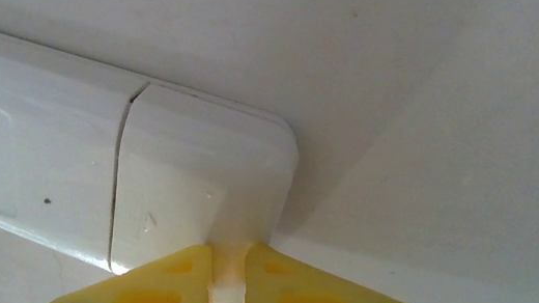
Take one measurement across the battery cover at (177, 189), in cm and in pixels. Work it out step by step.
Physical size ~ 3.6 cm
Edge pixels: (117, 173), (278, 216)
Apparent size = sqrt((278 - 117)**2 + (216 - 173)**2) = 167 px
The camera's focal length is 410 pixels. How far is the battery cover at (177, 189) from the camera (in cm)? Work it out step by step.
Distance = focal length * physical size / apparent size = 410 * 3.6 / 167 = 8.8 cm
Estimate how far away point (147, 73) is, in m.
0.094
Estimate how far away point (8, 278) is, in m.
0.144
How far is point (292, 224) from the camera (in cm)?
9.9
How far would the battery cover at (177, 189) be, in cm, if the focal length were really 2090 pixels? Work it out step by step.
Distance = focal length * physical size / apparent size = 2090 * 3.6 / 167 = 45.1 cm
